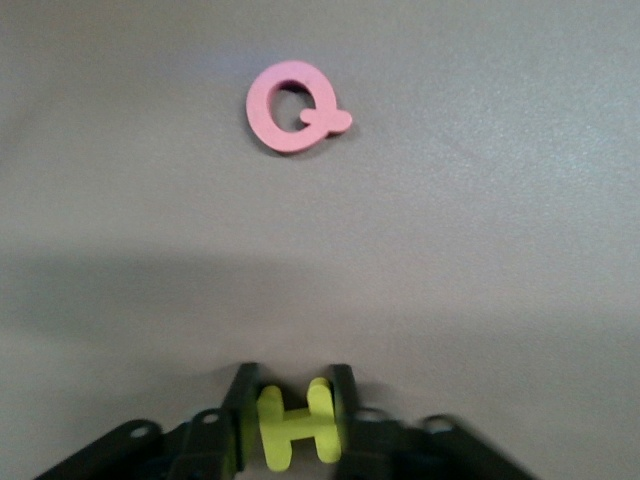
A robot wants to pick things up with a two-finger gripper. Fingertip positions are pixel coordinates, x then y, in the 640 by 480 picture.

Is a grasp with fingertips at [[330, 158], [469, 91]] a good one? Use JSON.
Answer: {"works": false, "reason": "slips"}

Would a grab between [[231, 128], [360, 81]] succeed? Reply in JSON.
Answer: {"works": true}

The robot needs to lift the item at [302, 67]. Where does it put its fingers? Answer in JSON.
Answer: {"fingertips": [[227, 139], [366, 79]]}

